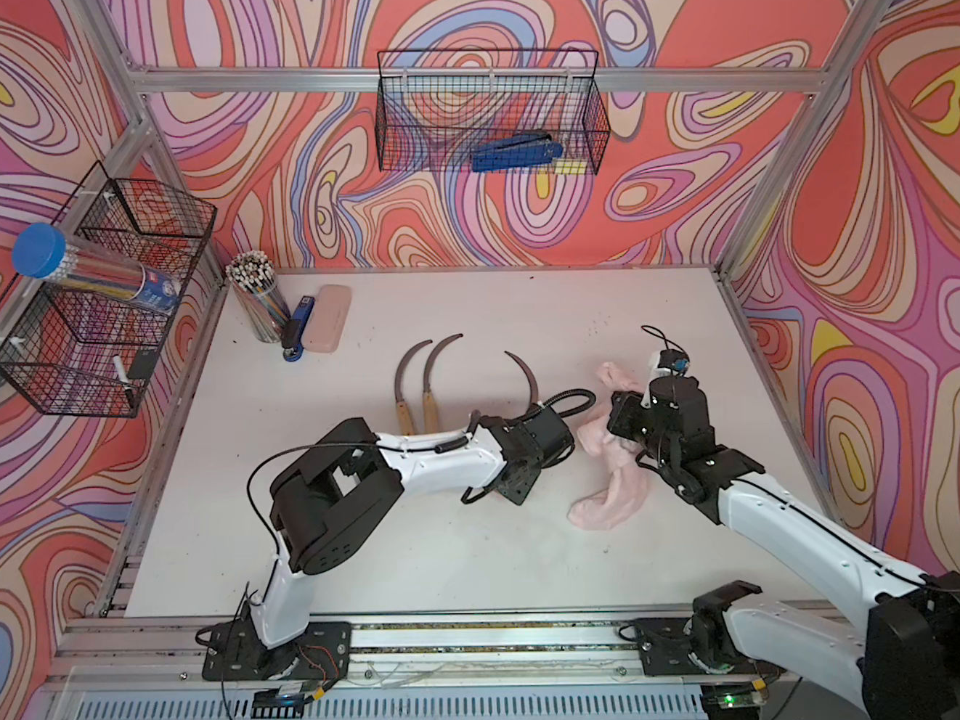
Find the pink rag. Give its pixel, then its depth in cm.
(625, 498), 82.3 cm
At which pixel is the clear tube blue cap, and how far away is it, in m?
(42, 251), 0.627 m
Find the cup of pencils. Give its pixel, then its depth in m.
(252, 276), 0.966 m
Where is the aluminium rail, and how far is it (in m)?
(409, 674), 0.741 m
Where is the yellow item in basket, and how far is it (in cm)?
(576, 168), 86.3 cm
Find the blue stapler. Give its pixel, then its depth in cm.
(306, 305), 111.2 cm
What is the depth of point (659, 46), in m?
0.896
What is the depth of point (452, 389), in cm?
102.0
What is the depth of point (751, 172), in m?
1.082
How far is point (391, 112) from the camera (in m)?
0.987
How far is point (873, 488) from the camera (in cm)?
84.1
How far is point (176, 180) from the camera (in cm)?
104.3
